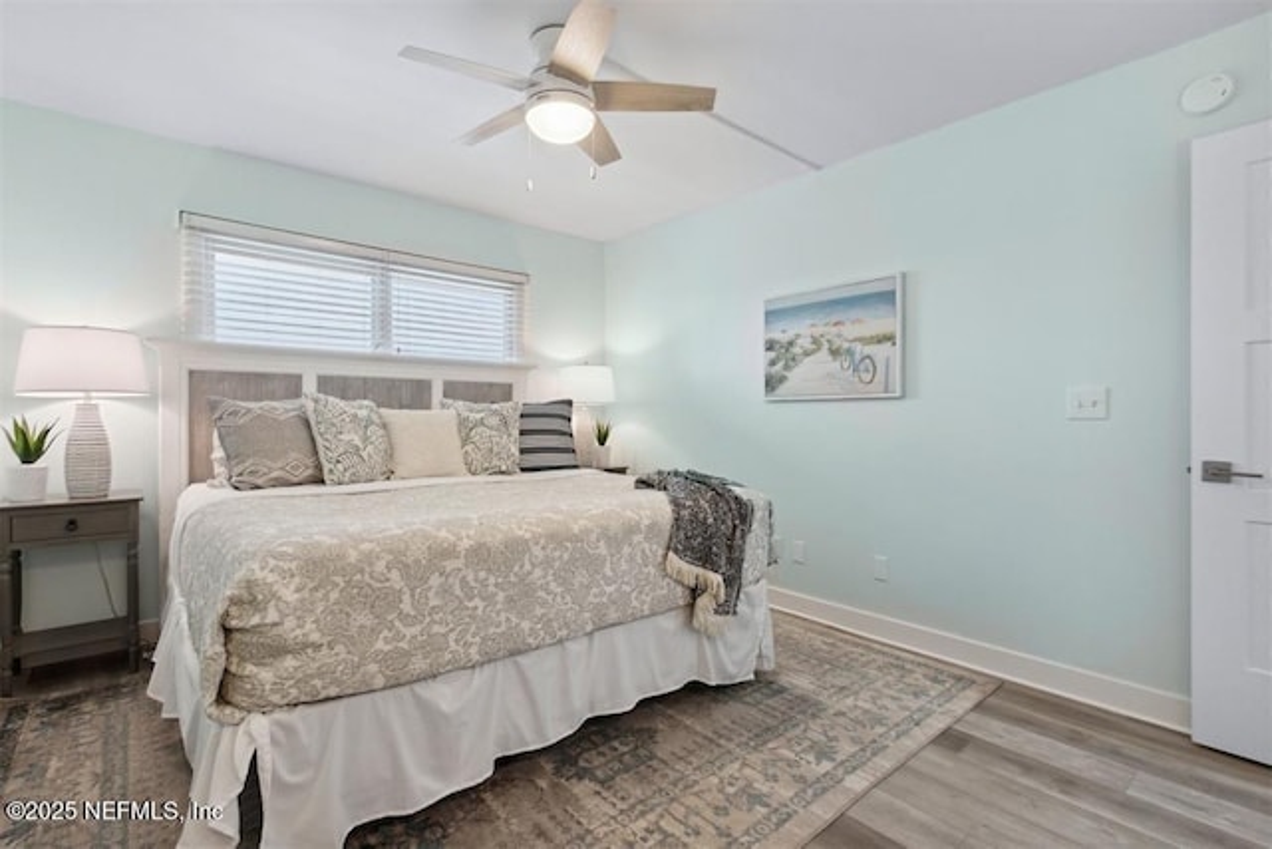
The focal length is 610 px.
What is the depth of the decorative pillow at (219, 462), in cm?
272.3
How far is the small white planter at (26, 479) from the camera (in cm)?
245.5
